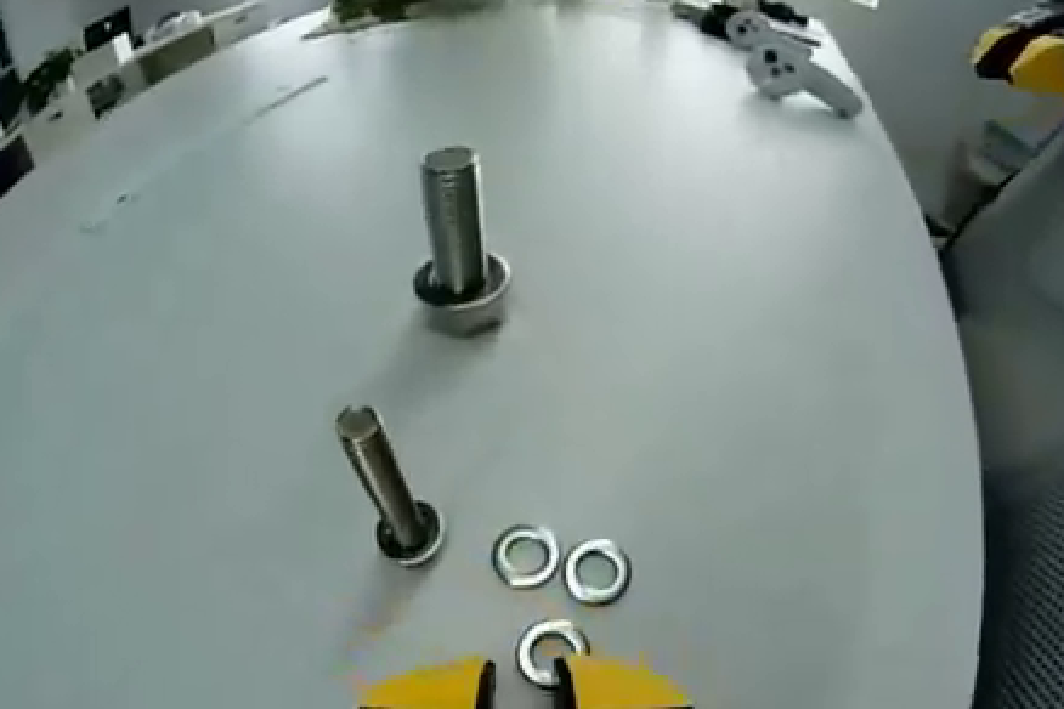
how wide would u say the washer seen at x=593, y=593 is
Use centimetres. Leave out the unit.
1.9

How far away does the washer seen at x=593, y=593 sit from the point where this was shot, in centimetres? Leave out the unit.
13.8

